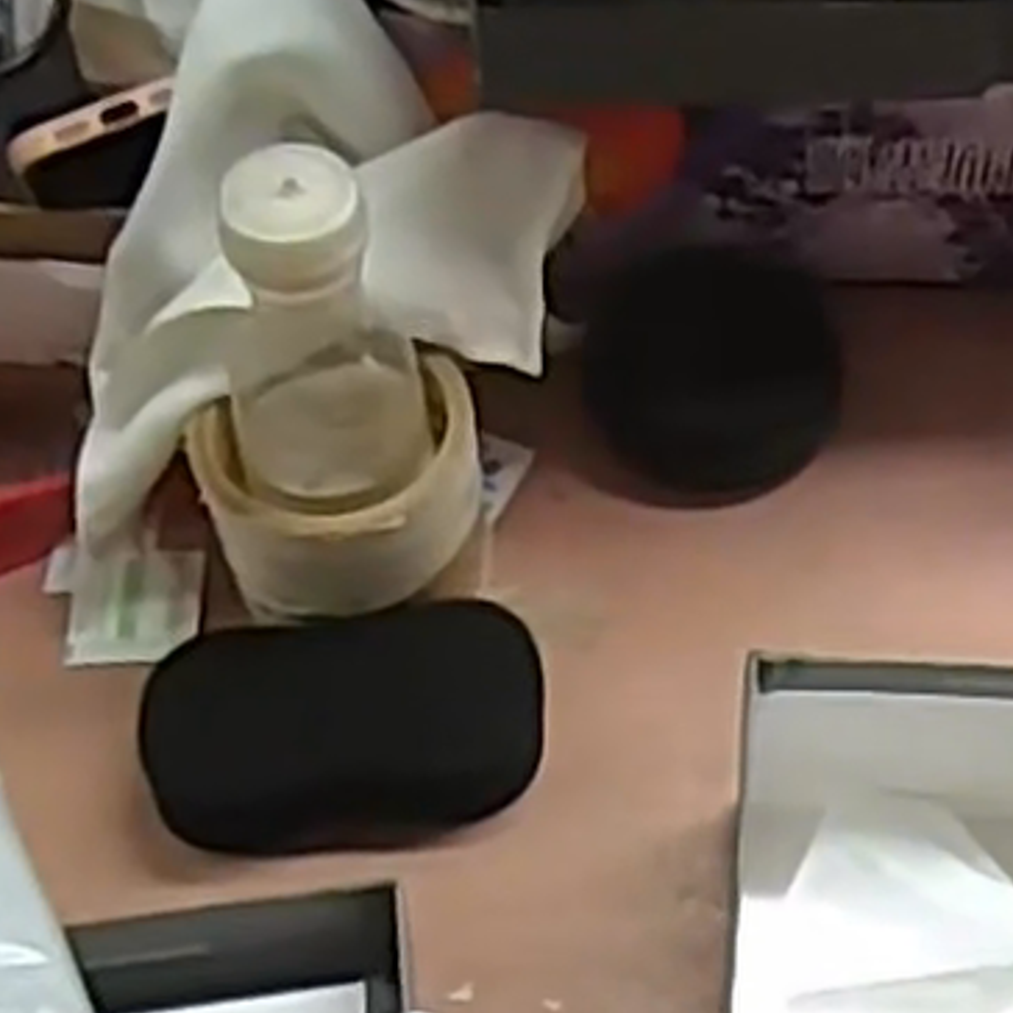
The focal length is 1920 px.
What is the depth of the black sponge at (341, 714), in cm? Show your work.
Endpoints: (139, 760), (546, 703)
Actual size ≈ 13.2 cm
Size in pixels = √((546 - 139)² + (760 - 703)²) = 411 px
Depth = focal length · actual size / size in pixels = 1920 · 13.2 / 411 = 61.7 cm
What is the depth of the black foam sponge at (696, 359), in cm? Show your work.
Endpoints: (581, 373), (843, 373)
Actual size ≈ 9.8 cm
Size in pixels = 843 - 581 = 262 px
Depth = focal length · actual size / size in pixels = 1920 · 9.8 / 262 = 71.8 cm
